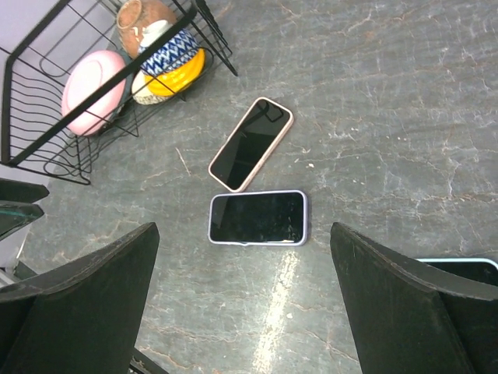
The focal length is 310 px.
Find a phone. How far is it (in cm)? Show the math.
Location: (267, 121)
Endpoints: (221, 183), (279, 104)
Apparent span = sqrt((279 - 221)^2 + (183 - 104)^2) = 98 px
Real span: about 15.2 cm
Distance from the camera = focal length * real span / apparent span = 310 * 15.2 / 98 = 48.1 cm
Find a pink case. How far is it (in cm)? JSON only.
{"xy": [281, 135], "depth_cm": 45.6}
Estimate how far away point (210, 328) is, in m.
0.434
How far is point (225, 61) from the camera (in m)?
0.494
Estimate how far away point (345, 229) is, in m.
0.130
